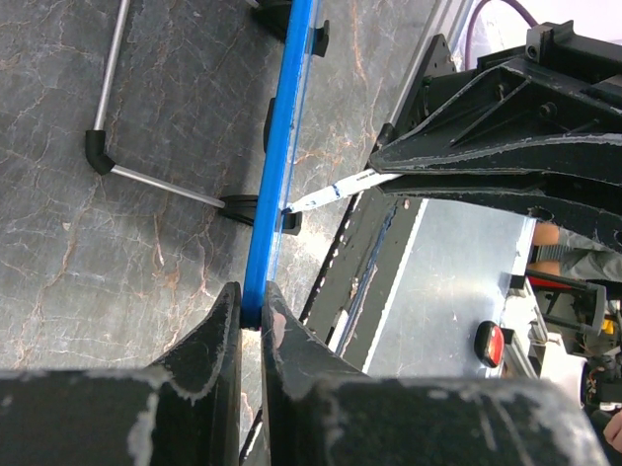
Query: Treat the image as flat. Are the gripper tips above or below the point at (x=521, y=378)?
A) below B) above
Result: B) above
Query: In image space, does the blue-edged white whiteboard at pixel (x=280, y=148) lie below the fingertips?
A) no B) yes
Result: A) no
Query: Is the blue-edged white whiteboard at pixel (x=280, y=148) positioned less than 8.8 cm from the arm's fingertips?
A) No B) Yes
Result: B) Yes
